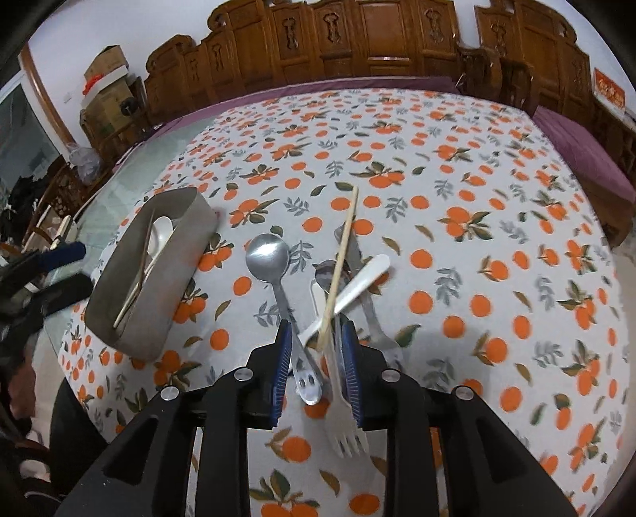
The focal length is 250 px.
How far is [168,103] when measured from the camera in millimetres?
1256

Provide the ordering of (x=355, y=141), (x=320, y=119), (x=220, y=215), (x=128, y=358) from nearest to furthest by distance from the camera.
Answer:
(x=128, y=358) → (x=220, y=215) → (x=355, y=141) → (x=320, y=119)

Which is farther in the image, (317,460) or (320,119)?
(320,119)

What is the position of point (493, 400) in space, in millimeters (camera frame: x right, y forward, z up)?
(131, 127, -98)

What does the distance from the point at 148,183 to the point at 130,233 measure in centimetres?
30.1

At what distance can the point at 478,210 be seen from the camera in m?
0.219

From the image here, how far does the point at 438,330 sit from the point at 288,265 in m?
0.146

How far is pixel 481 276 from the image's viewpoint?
0.182 meters

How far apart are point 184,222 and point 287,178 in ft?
0.481

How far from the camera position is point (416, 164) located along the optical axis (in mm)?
277

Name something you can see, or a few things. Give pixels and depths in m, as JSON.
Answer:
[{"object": "shiny steel spoon", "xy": [267, 257], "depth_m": 0.224}, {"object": "white plastic fork", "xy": [344, 434], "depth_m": 0.131}, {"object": "flat white plastic handle", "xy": [366, 278], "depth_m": 0.179}]

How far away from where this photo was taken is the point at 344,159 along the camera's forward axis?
0.310 metres

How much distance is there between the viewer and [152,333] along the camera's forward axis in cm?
19.8

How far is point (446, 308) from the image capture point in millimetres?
177

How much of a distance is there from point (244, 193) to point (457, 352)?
31.1 cm

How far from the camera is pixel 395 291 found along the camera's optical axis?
0.640 ft

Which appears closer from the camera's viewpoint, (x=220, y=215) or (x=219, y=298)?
(x=219, y=298)

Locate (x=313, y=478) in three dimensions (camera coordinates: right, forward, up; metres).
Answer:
(-0.002, 0.128, -0.150)
